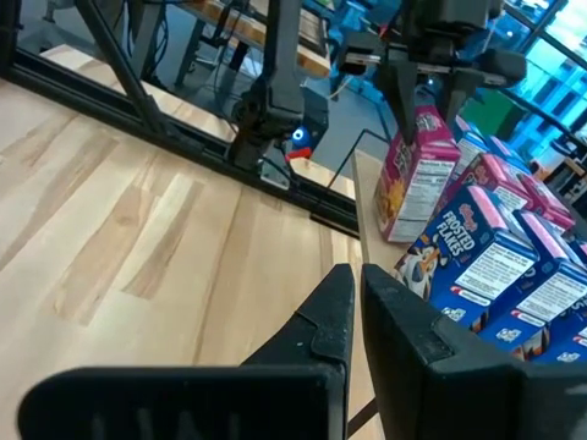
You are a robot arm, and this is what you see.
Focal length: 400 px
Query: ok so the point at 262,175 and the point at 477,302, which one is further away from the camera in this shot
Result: the point at 262,175
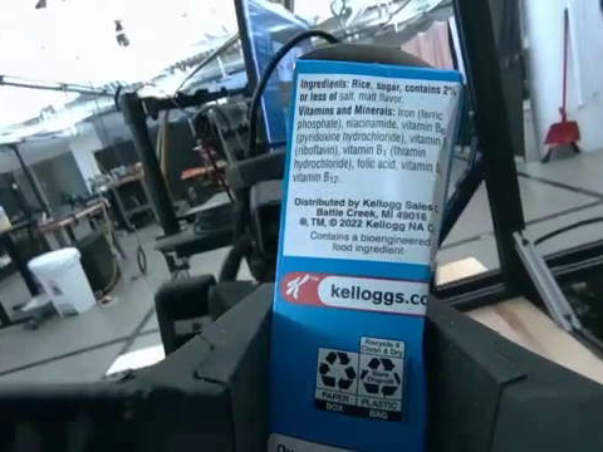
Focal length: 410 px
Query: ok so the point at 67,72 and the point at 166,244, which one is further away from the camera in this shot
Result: the point at 67,72
